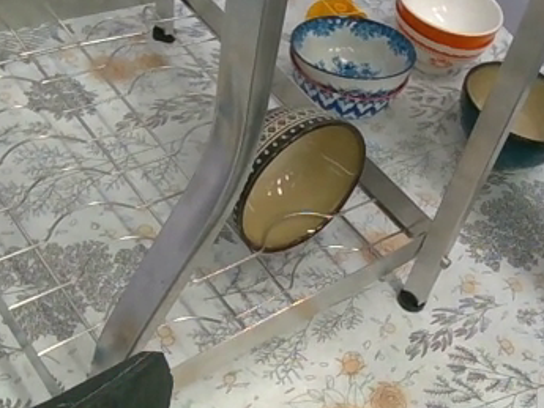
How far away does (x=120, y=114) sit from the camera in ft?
2.104

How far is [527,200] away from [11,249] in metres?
0.458

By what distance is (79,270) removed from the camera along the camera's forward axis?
518 mm

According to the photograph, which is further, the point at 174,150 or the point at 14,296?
the point at 174,150

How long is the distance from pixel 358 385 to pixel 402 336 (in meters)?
0.060

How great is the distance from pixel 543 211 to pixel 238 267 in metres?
0.311

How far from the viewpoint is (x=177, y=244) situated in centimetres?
27.8

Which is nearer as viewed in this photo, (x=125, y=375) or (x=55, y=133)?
(x=125, y=375)

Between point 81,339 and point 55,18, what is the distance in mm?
285

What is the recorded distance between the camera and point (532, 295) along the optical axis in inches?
22.19

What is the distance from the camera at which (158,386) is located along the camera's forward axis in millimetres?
141

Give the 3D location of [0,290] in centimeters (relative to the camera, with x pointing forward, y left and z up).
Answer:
(49.8, 18.5, -6.1)

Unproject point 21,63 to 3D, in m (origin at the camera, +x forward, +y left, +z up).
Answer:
(0.666, 0.221, 0.124)

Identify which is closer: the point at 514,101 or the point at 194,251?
the point at 194,251

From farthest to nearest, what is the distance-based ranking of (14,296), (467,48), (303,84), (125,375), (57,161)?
(467,48)
(303,84)
(57,161)
(14,296)
(125,375)

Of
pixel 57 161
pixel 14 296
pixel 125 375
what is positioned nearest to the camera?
pixel 125 375

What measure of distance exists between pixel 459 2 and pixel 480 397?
1.519 feet

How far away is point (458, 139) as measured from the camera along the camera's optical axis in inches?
27.43

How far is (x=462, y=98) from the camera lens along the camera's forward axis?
646mm

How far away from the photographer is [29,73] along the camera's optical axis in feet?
2.163

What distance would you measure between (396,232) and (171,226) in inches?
13.69

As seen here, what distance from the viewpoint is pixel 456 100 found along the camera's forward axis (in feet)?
2.446

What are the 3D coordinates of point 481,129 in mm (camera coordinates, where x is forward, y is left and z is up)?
(406, -128, 46)
